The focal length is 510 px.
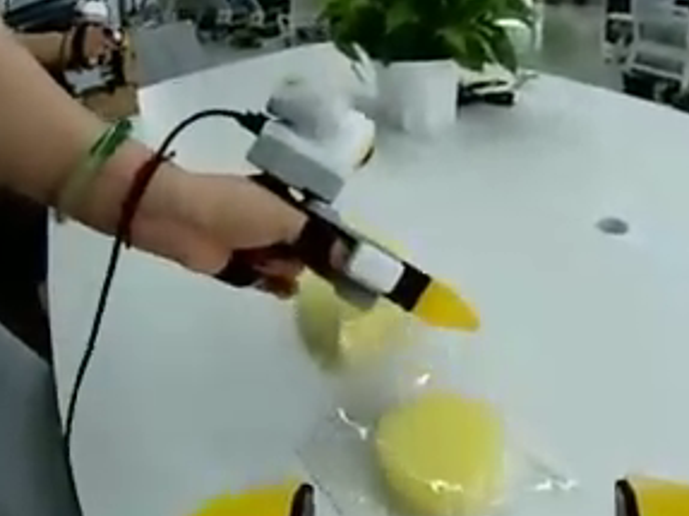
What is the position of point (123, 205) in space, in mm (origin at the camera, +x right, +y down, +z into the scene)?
(-141, -33, 298)

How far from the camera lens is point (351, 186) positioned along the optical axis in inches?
27.95

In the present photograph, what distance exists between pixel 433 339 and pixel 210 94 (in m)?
1.220

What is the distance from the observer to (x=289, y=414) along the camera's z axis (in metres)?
0.375

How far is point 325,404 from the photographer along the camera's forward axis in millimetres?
378

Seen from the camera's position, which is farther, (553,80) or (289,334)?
(553,80)

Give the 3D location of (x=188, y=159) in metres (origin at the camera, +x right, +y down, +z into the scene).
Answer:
(-0.299, -0.181, 0.915)

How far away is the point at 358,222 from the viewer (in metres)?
0.614

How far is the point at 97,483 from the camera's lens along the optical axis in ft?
1.091

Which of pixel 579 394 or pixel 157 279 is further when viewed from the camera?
pixel 157 279

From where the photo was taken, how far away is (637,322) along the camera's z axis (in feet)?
1.284

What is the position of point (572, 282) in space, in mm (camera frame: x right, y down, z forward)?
(220, 23, 456)

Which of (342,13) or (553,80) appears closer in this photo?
(342,13)

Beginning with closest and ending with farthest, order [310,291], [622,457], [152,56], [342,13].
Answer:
[622,457], [310,291], [342,13], [152,56]

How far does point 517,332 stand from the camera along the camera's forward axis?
41.2cm

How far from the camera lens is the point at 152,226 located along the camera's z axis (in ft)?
1.002

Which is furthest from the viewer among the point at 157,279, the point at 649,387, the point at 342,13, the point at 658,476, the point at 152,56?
the point at 152,56

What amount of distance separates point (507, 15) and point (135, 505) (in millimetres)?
826

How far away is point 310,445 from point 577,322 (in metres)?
0.250

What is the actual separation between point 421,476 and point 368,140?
216 mm

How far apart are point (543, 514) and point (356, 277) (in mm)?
191

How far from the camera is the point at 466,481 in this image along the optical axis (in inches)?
10.35

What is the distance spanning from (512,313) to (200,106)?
1.112m
